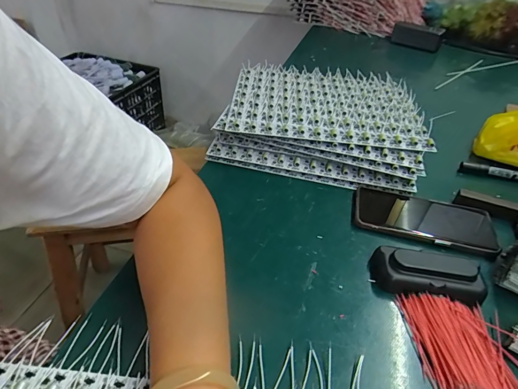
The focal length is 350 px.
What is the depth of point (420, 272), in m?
0.34
